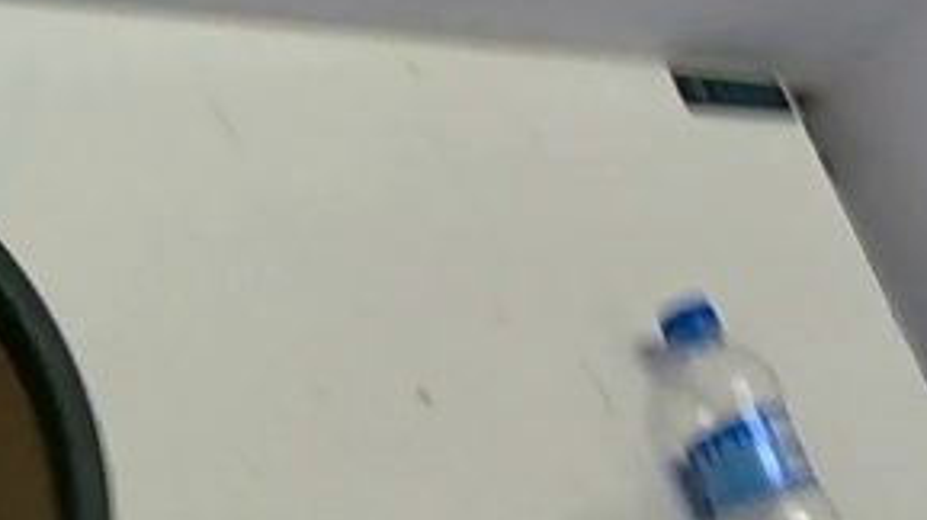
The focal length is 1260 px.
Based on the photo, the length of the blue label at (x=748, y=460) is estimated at 0.07 m.
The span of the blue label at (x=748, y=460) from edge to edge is 0.04 m.
